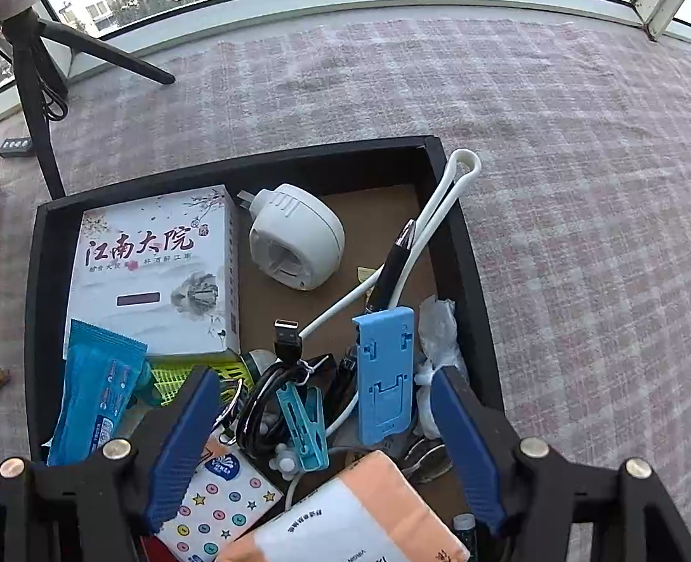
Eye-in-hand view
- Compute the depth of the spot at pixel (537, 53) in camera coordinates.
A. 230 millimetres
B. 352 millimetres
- B
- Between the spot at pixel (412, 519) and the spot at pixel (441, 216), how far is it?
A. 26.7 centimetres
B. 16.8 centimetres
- B
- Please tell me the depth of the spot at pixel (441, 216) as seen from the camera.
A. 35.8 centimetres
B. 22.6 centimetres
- B
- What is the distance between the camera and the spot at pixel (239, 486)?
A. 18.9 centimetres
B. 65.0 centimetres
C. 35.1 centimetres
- A
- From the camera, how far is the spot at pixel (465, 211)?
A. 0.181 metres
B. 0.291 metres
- B
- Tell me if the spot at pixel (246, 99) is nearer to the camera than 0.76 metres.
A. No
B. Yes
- B
